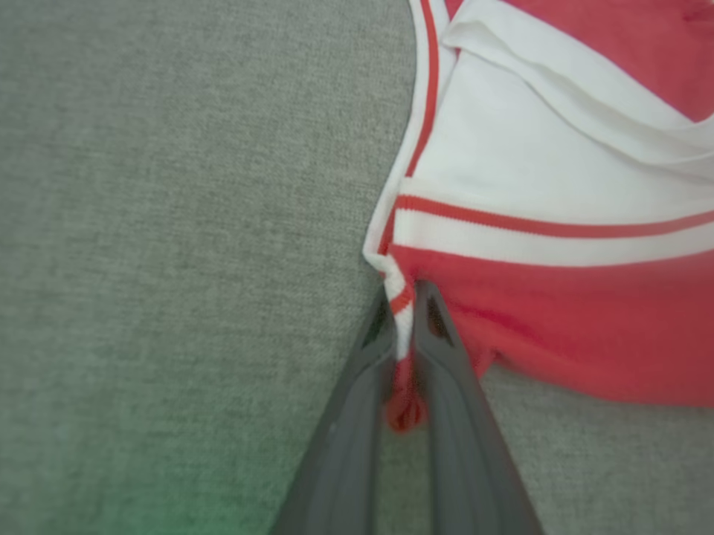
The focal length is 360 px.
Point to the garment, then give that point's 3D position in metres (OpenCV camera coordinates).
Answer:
[669, 334], at (0.099, 0.021, 0.100)

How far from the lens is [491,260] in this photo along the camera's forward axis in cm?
10.1

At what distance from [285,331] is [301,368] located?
0.010 metres

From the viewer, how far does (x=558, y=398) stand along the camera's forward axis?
0.095 meters

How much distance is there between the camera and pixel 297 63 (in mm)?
116

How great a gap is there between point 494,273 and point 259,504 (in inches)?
3.28

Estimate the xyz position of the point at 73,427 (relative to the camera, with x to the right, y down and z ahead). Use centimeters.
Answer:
(-6.2, 3.5, 8.1)

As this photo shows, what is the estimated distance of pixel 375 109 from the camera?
0.375 feet

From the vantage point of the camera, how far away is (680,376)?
0.313ft

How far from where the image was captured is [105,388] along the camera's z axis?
83mm

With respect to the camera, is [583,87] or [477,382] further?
[583,87]

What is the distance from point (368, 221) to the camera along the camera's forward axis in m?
0.102

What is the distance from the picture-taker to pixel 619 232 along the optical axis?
0.360 feet

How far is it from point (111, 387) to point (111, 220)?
40 mm

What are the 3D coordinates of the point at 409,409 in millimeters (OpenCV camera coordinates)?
(13, 35, 85)

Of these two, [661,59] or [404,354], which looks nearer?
[404,354]

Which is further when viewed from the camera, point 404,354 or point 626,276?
point 626,276

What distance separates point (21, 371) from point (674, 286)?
18.1cm
